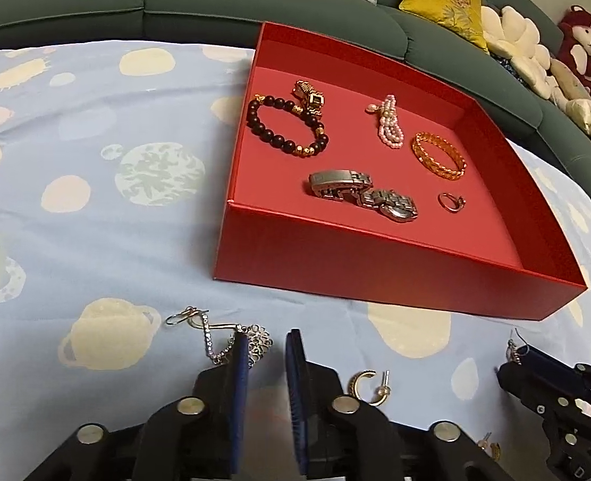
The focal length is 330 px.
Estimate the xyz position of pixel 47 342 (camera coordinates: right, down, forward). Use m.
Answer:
(-0.099, 0.040, 0.100)

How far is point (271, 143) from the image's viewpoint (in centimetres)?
20.8

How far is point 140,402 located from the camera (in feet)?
0.33

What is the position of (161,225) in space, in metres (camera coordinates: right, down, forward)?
(-0.065, -0.008, 0.151)

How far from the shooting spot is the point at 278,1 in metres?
0.66

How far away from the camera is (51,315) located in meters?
0.11

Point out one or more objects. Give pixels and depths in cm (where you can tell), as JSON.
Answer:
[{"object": "red tray", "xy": [394, 271], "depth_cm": 13.6}, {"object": "gold hoop earring", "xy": [367, 386]}, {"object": "silver dangling earring", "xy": [213, 335], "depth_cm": 12.7}]

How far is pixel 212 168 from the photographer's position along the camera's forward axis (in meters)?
0.18

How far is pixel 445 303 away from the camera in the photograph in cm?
16.2

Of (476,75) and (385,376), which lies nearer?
(385,376)

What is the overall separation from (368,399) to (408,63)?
3.059ft

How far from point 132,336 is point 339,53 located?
28.8 centimetres

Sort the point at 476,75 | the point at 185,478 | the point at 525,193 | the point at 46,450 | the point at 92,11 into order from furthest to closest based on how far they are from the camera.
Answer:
the point at 476,75 → the point at 92,11 → the point at 525,193 → the point at 46,450 → the point at 185,478

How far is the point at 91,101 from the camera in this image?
193 millimetres

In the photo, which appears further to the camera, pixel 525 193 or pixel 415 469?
pixel 525 193

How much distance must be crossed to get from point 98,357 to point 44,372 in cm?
2.5

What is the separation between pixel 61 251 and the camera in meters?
0.12

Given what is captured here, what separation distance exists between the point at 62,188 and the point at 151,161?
0.05m
